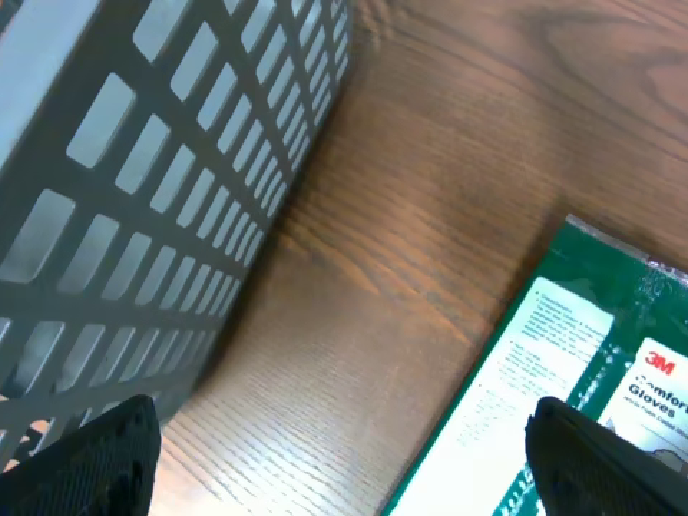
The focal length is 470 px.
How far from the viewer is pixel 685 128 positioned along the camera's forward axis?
0.34 meters

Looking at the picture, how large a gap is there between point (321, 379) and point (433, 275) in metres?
0.11

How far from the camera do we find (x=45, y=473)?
64mm

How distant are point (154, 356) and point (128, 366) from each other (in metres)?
0.03

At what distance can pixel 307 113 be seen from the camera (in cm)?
30.7

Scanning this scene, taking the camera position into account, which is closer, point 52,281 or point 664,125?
point 52,281

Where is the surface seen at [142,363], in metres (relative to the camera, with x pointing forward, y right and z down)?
(0.236, -0.103, 0.054)

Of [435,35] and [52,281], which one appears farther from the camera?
[435,35]

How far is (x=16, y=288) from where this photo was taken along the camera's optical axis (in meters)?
0.13

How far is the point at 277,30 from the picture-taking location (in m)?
0.21

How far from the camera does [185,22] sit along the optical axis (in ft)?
0.47

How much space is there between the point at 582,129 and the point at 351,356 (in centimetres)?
24.4

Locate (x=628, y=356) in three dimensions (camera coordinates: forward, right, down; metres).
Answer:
(0.278, 0.170, 0.059)

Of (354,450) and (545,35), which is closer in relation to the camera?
(354,450)

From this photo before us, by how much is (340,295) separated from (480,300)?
4.01 inches

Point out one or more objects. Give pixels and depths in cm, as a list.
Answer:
- package (622,374): 27.6 cm

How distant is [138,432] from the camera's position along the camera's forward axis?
91 millimetres

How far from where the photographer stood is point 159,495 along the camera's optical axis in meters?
0.33
